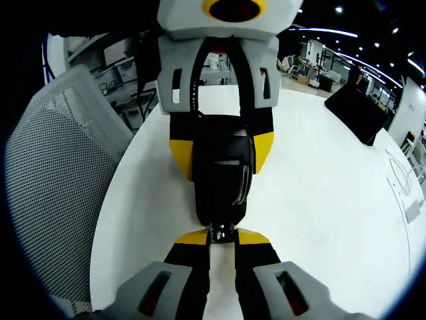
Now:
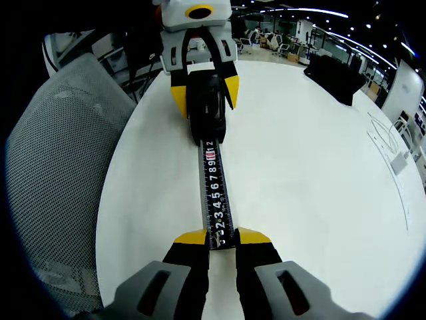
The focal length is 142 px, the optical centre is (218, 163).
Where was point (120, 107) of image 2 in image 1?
[114, 138]
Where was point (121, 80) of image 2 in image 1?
[129, 92]
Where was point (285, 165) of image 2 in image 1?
[309, 249]
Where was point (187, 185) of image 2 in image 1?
hidden
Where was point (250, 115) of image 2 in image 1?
[274, 174]
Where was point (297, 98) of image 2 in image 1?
[323, 143]
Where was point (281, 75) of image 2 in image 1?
[303, 107]
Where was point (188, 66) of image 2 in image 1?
[199, 88]
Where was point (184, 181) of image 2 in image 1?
hidden
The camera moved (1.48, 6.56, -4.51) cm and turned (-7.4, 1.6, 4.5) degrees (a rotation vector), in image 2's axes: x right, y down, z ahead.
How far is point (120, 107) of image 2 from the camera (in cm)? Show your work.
In image 1: (114, 138)
Lens distortion: too large to triangulate
Depth ≈ 23.9 cm
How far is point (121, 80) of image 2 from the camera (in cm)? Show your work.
In image 1: (129, 92)
Lens distortion: too large to triangulate
Depth ≈ 77.7 cm
